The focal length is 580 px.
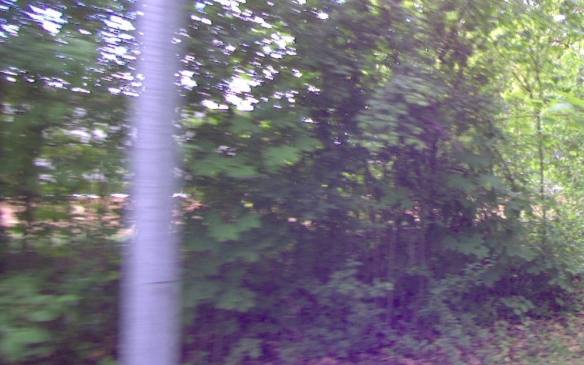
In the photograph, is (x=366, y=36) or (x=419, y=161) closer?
(x=366, y=36)

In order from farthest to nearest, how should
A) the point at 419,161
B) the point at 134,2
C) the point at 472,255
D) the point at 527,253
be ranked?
the point at 527,253 → the point at 472,255 → the point at 419,161 → the point at 134,2

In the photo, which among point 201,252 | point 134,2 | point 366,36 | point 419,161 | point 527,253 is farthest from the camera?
point 527,253

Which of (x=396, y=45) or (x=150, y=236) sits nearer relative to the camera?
(x=150, y=236)

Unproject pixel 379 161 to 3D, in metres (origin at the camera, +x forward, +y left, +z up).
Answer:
(4.88, -0.74, 0.17)

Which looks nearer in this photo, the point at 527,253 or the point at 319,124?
the point at 319,124

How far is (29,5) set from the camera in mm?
3114

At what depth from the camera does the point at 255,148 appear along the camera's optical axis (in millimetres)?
3763

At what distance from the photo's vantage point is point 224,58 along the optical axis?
3911 millimetres

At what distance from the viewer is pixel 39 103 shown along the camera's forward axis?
2.83 m

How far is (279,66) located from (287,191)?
0.76 metres

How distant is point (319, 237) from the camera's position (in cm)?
413

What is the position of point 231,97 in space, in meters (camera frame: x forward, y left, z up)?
(3.98, 0.39, 0.54)

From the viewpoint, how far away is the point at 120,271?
4.71 meters

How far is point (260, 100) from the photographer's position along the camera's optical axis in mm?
3608

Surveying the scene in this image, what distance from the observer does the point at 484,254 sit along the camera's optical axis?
189 inches

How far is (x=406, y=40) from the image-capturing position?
3.95 meters

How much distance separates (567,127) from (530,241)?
2910 millimetres

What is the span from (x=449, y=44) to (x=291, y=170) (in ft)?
5.09

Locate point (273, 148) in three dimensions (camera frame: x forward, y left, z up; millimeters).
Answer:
(3757, 105, 207)

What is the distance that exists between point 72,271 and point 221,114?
139 centimetres

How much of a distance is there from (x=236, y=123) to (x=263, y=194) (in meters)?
0.56

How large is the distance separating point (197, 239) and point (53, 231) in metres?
1.11
